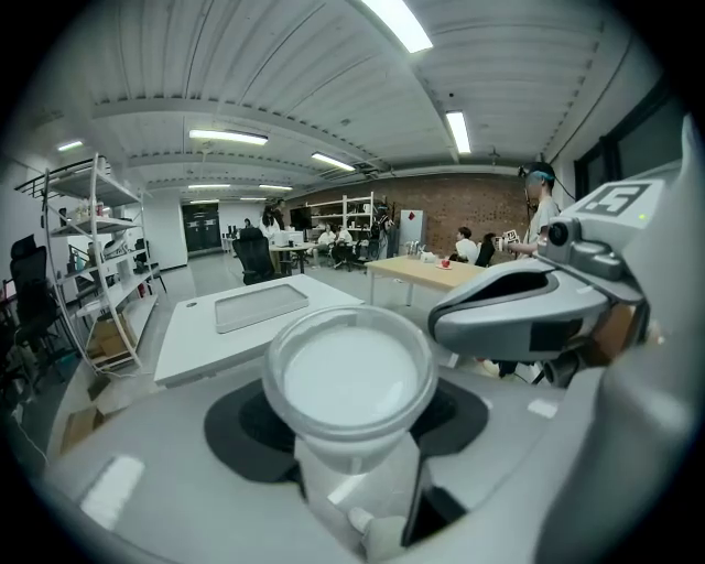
the depth at the point at (x=446, y=289)? A rough figure will do. -> 0.7 m.
Depth reading at the point at (x=435, y=196)? A rough figure will do. -> 2.6 m.
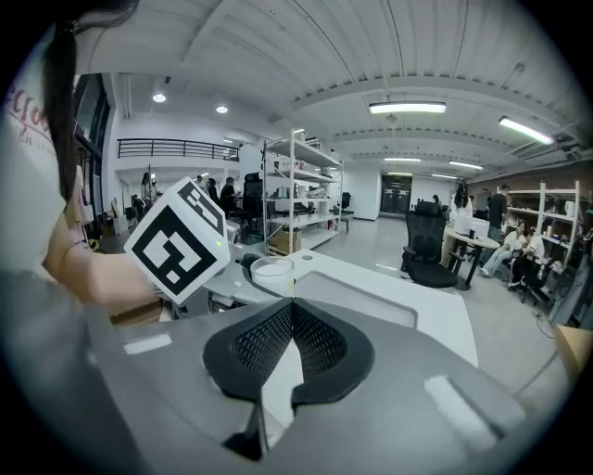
the depth at the point at (x=301, y=294)? A rough figure will do. -> 0.3 m.
Depth reading at the point at (x=186, y=173)? A rough figure will do. -> 4.4 m.
